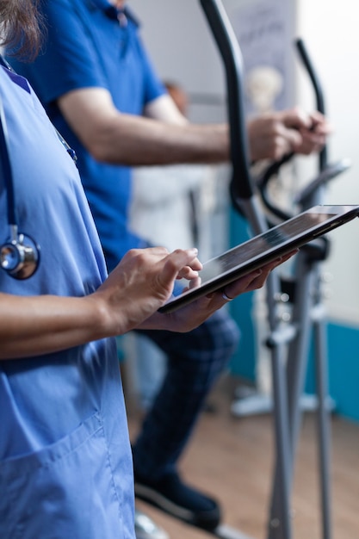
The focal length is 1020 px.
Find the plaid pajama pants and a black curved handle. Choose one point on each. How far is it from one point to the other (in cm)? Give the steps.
Plaid pajama pants: pixel (182, 390), depth ≈ 265.8 cm
Black curved handle: pixel (316, 91), depth ≈ 259.7 cm
Offset in the image plane ≈ 83.9 cm
Depth offset = 265.8 - 259.7 = 6.1 cm
Total distance = √(offset in the image plane² + depth offset²) = √(83.9² + 6.1²) = 84.1 cm
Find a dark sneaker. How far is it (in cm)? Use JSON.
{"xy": [179, 501], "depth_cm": 265.4}
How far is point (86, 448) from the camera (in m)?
1.616
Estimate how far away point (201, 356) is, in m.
2.605
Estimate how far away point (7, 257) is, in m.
1.544
